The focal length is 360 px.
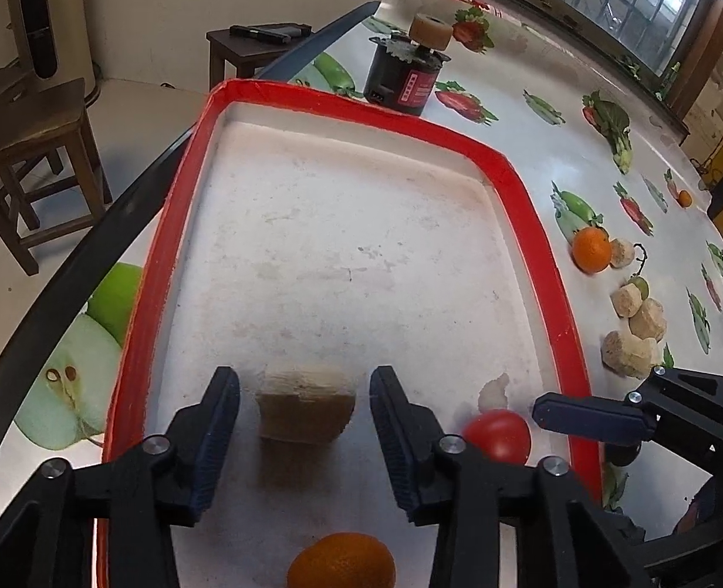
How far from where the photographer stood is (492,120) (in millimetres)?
343

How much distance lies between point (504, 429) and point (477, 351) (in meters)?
0.053

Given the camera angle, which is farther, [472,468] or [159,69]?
[159,69]

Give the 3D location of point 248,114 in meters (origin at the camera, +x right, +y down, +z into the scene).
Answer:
(-0.067, -0.113, 0.198)

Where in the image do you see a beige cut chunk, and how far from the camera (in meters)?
[307,409], 0.110 meters

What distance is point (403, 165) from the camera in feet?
0.764

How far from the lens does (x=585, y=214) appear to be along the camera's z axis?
307mm

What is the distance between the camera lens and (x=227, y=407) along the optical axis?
3.93 inches

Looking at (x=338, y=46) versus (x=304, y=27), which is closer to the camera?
(x=338, y=46)

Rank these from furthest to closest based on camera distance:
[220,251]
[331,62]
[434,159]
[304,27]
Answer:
[304,27], [331,62], [434,159], [220,251]

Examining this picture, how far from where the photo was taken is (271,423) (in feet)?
0.368

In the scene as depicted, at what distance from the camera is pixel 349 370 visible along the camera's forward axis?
0.495 ft

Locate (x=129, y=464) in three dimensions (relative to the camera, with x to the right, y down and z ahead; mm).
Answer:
(-51, 40, 63)

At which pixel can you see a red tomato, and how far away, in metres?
(498, 436), 0.131 metres

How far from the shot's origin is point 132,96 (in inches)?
51.82

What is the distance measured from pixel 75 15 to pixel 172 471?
1.885 meters

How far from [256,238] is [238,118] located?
0.308 ft

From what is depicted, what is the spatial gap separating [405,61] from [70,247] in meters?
1.144

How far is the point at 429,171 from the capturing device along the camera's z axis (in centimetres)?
24.1
